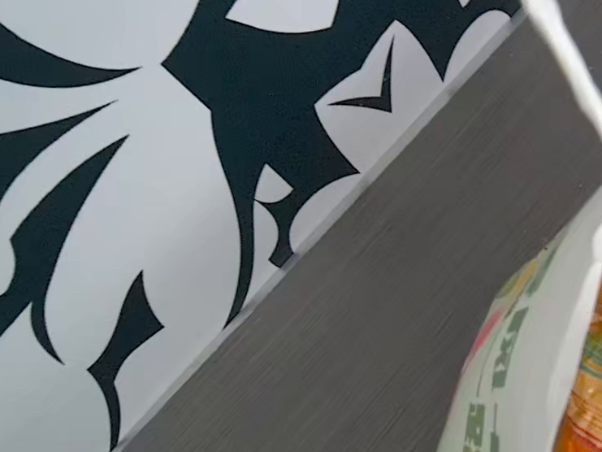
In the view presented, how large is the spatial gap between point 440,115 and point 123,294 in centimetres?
31.2

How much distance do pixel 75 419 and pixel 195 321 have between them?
0.122 metres

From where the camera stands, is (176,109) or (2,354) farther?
(2,354)

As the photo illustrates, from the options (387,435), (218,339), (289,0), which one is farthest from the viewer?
(218,339)

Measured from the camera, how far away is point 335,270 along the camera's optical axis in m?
0.511

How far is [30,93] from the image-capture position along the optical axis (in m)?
0.446

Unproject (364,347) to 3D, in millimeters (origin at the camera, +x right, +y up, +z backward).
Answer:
(52, -93, -453)

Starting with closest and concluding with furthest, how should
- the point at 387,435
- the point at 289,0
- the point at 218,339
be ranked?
the point at 387,435 < the point at 289,0 < the point at 218,339

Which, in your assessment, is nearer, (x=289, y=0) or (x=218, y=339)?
(x=289, y=0)

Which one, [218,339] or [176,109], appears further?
[218,339]

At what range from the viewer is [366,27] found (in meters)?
0.509

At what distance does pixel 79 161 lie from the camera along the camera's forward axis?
475 millimetres

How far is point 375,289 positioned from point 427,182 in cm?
10.5

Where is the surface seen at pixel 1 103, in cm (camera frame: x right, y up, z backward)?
(-17.3, 6.8, -44.2)

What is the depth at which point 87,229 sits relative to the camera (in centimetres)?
49.8

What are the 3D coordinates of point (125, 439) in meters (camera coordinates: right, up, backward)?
(-0.155, -0.193, -0.598)

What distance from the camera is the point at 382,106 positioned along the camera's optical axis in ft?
1.799

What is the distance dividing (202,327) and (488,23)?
1.310ft

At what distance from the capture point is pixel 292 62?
499 mm

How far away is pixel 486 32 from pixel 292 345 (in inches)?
13.77

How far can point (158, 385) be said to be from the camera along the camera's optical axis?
588 millimetres

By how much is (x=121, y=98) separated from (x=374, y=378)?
0.857 ft

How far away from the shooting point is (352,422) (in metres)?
0.427
